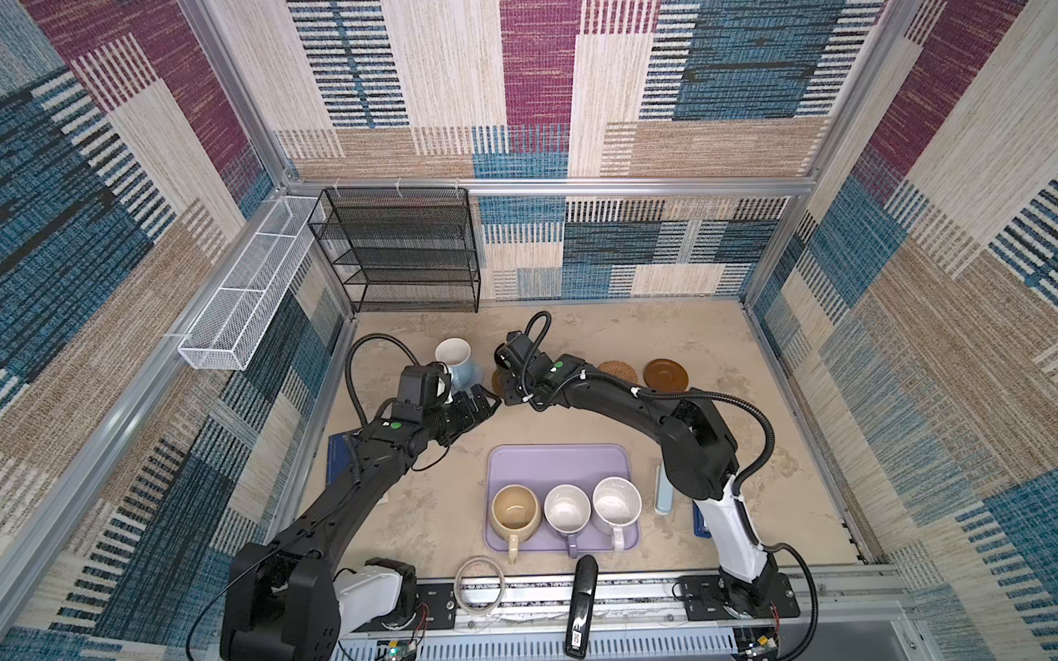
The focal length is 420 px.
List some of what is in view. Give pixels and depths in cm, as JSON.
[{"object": "beige ceramic mug", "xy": [516, 510], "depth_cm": 85.0}, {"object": "white coiled cable", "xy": [471, 559], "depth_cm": 77.7}, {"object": "black barcode scanner", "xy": [584, 575], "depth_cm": 73.0}, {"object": "white mug lilac handle", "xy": [571, 541], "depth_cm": 76.0}, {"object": "black wire mesh shelf", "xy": [394, 249], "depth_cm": 111.9}]
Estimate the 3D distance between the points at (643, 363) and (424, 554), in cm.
67.1
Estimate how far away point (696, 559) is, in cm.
80.1
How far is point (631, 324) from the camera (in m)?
1.193
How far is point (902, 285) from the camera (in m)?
0.745
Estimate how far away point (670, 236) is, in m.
1.108
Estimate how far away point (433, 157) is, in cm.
91.8
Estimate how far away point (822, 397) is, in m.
0.965
